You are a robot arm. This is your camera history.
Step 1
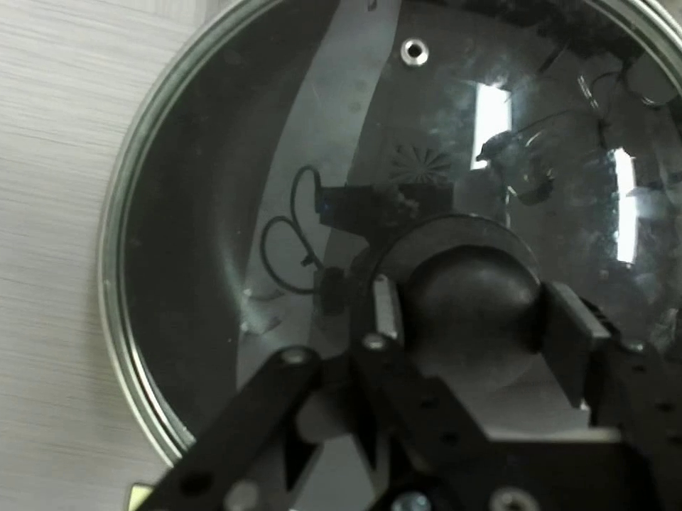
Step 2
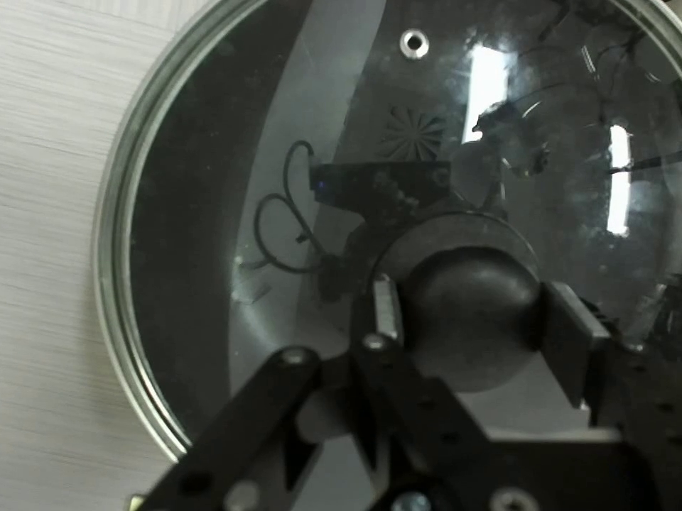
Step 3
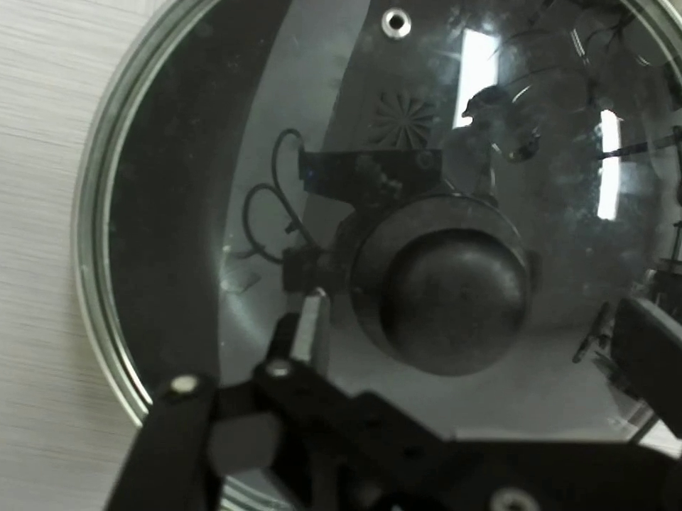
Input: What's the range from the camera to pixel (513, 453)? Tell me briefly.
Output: Maybe 3.6 in.
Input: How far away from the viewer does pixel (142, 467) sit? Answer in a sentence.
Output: The camera is 3.5 in from pixel (142, 467).
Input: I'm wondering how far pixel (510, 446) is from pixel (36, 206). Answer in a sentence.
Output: My estimate is 11.7 in.
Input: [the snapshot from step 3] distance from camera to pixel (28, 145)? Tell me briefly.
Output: Roughly 11.6 in from the viewpoint.
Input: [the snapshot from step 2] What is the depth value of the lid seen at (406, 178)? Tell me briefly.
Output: Roughly 7.9 in.
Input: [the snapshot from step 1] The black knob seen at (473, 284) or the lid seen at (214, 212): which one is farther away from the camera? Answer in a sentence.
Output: I think the lid.
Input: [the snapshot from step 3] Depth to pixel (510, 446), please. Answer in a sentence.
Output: It's about 3.7 in away.
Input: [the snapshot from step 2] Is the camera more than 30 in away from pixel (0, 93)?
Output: No.
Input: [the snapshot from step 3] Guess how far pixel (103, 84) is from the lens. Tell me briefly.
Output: 11.3 in from the camera.
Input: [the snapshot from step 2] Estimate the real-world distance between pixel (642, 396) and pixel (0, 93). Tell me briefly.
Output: 13.1 in
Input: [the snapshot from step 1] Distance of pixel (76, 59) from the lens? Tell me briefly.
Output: Depth: 11.2 in.
